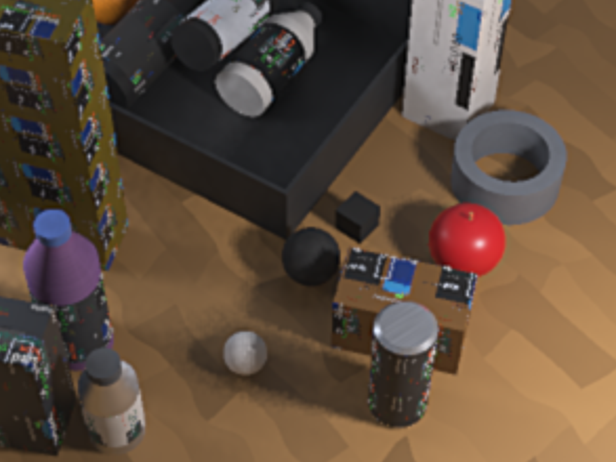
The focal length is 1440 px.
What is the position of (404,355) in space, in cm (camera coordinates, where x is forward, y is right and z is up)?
(119.4, 7.9, -10.3)

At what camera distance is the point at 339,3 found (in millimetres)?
1594

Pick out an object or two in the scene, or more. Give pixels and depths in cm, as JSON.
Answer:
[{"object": "ball", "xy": [244, 353], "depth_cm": 130.0}, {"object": "bottle", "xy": [230, 15], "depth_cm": 146.8}, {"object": "block", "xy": [358, 217], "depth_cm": 139.9}, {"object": "can", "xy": [402, 364], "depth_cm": 120.5}]

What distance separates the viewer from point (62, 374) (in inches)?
49.09

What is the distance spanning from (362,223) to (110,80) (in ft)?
0.99

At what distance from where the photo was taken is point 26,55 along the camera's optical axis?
3.822 ft

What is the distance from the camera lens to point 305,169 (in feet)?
4.52

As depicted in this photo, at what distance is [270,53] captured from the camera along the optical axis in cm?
148.6

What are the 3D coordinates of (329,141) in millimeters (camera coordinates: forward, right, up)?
(1398, 20, 87)

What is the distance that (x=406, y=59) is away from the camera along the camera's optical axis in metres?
1.50

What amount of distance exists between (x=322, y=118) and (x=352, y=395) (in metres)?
0.33

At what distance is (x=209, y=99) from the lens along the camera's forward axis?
152.5cm

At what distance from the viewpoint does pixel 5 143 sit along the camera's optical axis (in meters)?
1.27
